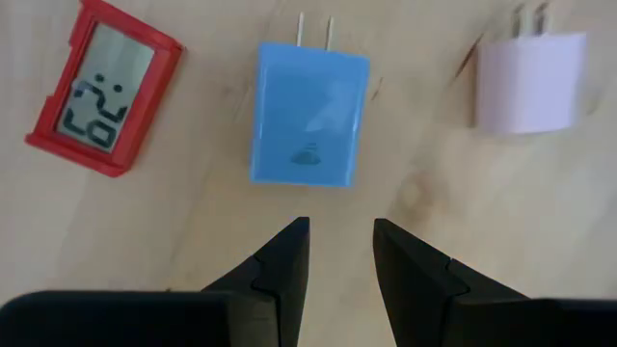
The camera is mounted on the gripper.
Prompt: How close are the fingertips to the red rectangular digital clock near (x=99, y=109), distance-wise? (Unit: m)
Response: 0.106 m.

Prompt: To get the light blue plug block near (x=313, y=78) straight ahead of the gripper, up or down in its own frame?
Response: Up.

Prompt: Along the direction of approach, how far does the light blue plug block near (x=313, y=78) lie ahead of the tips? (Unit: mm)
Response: 31 mm.

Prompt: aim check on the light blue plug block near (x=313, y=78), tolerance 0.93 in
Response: No.

